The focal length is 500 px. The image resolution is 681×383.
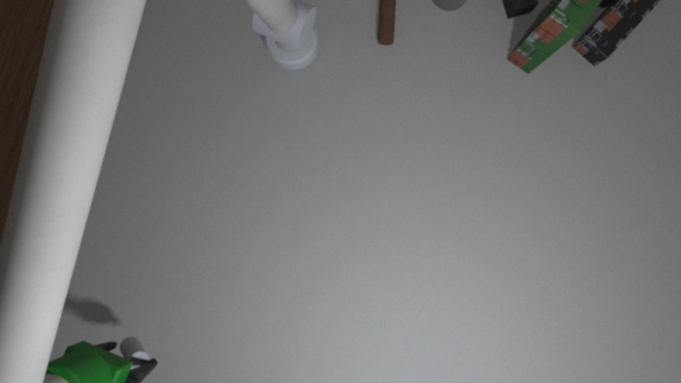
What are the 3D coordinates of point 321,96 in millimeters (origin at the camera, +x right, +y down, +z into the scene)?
(-30, -148, 775)

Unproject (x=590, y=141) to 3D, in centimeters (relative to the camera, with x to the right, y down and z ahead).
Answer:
(38.4, -7.6, 76.3)

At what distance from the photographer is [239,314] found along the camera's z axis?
0.758 m

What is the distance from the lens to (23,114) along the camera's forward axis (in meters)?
1.440

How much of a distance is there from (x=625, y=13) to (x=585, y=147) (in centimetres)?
20.1

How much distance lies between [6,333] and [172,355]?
0.440 meters

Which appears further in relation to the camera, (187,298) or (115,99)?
(187,298)

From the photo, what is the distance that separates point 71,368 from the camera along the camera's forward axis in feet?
1.556

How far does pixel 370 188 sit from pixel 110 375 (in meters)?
0.425

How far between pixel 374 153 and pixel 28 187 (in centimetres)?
52.1

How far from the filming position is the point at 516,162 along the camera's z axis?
763 millimetres

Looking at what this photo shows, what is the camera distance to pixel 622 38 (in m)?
0.729

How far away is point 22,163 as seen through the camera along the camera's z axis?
31.3 centimetres

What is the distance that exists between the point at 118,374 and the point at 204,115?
1.310 ft

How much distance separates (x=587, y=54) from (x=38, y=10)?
1.476 m

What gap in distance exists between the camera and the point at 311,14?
2.203 feet

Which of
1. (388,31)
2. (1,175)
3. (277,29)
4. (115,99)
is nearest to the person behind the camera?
(115,99)

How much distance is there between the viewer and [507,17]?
2.546ft

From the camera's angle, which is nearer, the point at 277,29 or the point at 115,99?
the point at 115,99

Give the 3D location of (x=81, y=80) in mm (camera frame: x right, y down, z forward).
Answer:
(-153, -65, 295)

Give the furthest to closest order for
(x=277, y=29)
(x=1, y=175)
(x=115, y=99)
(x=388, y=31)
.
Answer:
(x=1, y=175) > (x=388, y=31) > (x=277, y=29) > (x=115, y=99)

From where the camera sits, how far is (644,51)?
770 millimetres

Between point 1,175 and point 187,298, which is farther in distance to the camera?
point 1,175
